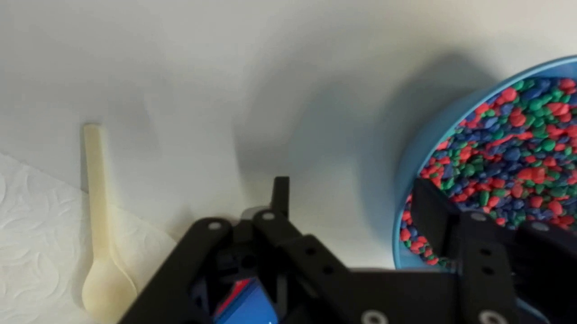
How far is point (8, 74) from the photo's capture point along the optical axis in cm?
18.4

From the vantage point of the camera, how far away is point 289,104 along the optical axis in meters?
0.21

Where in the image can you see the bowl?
(417, 148)

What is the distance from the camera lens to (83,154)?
0.21 meters

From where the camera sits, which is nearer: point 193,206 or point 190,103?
point 190,103

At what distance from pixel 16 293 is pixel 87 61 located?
0.589 ft

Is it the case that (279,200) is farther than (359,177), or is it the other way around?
(359,177)

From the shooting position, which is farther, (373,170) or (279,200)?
(373,170)

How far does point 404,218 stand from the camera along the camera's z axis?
0.21m

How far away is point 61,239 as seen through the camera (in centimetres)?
22.6

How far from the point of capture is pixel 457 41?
207mm

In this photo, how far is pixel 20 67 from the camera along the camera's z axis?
0.18 meters

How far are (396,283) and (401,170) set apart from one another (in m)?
0.14

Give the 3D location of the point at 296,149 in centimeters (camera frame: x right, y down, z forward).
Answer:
(0.4, -0.9, 22.2)

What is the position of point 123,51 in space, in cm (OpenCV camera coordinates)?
(-9.4, -6.3, 18.6)

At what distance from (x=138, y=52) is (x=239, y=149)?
81mm

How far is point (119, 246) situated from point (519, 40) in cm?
30.0

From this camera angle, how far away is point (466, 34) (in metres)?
0.21
